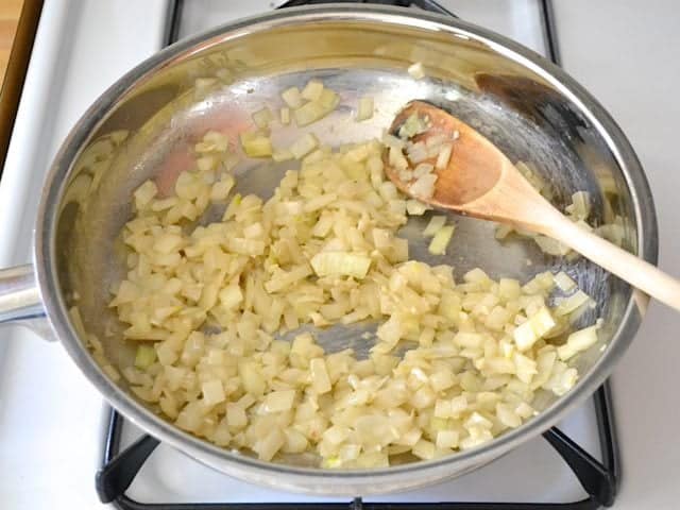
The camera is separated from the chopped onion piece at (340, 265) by 559 mm.
